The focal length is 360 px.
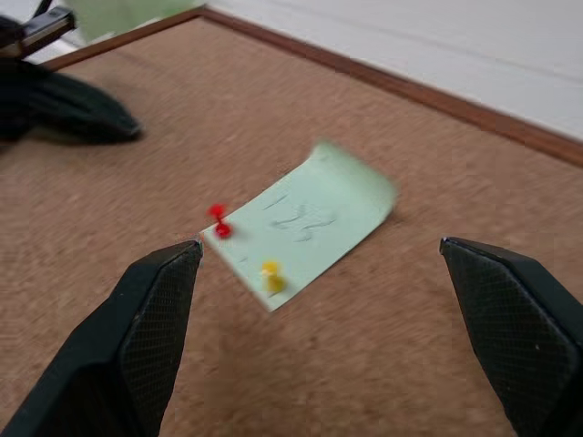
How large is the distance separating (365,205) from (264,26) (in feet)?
0.713

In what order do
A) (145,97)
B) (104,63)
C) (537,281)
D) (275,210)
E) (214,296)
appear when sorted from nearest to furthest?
(537,281) < (214,296) < (275,210) < (145,97) < (104,63)

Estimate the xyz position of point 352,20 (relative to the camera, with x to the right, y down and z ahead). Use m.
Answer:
(0.060, -0.181, 0.322)

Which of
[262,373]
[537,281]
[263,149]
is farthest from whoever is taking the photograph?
[263,149]

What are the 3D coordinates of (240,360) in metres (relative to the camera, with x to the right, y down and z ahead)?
(-0.015, 0.046, 0.116)

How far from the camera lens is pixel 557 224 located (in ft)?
0.473

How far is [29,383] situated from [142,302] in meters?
0.086

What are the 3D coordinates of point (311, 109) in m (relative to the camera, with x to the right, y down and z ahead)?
(0.015, -0.066, 0.212)

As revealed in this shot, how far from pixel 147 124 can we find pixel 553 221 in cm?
21.5

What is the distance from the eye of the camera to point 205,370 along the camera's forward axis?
0.375 ft

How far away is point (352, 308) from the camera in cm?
12.6

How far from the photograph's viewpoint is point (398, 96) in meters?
0.216

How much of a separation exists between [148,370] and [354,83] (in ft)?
0.696

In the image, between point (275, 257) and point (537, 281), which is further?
point (275, 257)

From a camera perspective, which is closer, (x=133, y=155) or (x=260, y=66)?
(x=133, y=155)

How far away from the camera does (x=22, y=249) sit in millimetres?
157

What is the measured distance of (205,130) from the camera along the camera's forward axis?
8.14 inches

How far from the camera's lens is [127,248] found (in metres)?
0.151

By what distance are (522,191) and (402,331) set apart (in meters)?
0.092

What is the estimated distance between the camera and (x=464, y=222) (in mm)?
148

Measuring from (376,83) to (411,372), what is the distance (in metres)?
0.178

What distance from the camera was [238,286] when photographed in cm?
13.5

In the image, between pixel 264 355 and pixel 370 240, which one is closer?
pixel 264 355
